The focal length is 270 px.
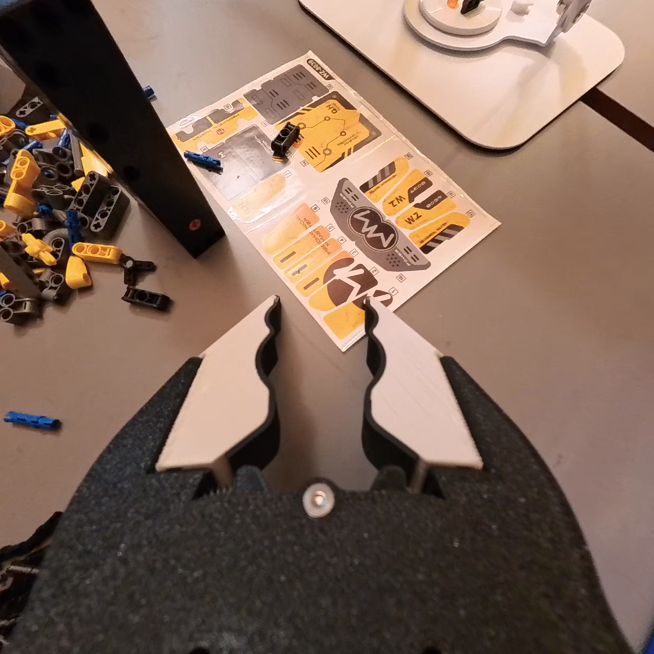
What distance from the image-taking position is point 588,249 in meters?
0.168

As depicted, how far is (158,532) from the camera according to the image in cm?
4.8

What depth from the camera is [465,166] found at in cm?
18.3

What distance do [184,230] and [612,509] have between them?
0.250m

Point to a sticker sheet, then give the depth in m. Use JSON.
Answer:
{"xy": [329, 198], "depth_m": 0.175}

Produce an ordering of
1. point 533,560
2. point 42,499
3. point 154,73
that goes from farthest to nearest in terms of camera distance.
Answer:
point 154,73 → point 42,499 → point 533,560

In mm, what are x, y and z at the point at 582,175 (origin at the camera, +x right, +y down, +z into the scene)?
(170, -101, 183)

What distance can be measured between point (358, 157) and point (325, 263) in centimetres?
8.2

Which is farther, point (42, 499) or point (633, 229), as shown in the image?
point (633, 229)

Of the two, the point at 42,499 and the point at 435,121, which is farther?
the point at 435,121

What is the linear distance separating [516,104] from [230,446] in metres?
0.275

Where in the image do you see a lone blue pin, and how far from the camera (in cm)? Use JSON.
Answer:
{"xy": [32, 420], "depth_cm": 13.0}

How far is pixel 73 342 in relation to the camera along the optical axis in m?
0.146

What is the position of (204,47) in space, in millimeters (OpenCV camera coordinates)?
(-92, -210, 207)

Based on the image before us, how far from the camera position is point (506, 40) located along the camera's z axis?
0.210 m

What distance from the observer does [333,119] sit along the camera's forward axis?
19.2 cm

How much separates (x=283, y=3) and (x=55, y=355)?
0.307 metres

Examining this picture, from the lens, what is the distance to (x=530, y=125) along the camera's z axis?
7.43 inches

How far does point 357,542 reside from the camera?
0.047 m
